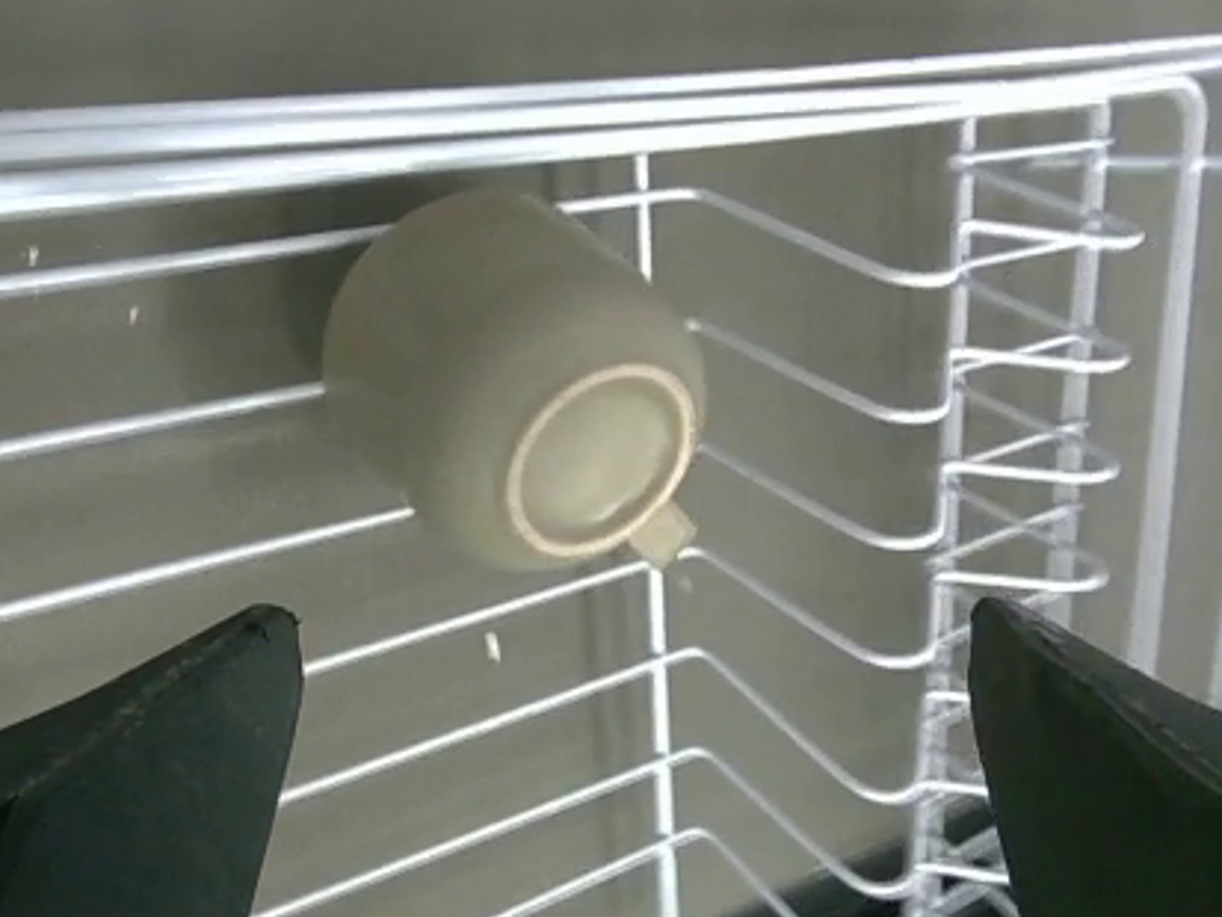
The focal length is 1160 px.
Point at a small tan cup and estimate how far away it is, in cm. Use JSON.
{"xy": [510, 374], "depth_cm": 19.4}
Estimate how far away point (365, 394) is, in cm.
21.3
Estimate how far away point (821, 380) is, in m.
0.342
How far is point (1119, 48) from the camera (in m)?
0.368
